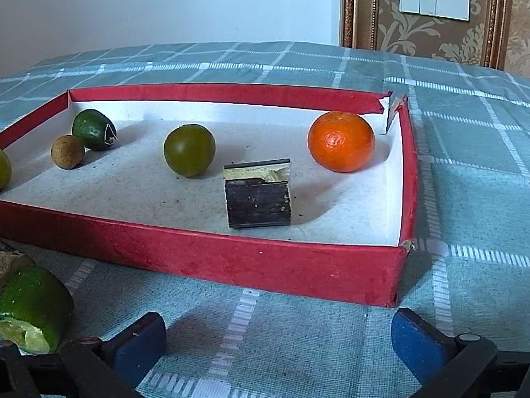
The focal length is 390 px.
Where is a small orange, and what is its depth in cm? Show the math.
Pixel: (342, 141)
Edge pixels: (308, 142), (374, 142)
Apparent span = 374 - 308 = 66 px
Physical span: about 4.3 cm
Distance = focal length * physical span / apparent span = 390 * 4.3 / 66 = 25.4 cm
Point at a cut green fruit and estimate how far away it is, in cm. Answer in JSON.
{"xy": [34, 309], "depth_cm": 13.4}
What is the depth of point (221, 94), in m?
0.318
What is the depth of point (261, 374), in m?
0.143
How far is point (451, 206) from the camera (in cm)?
23.3
